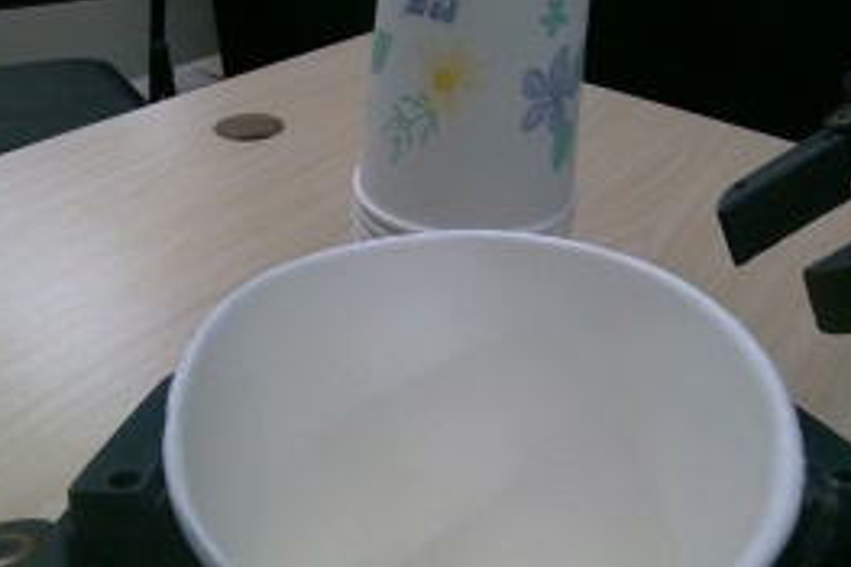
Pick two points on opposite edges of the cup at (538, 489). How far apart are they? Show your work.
Real size ≈ 5.7 cm
Endpoints: (169, 489), (800, 489)
Size in pixels = 800 - 169 = 631 px
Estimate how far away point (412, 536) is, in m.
0.118
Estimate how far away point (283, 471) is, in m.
0.095
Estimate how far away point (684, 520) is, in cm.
8.3
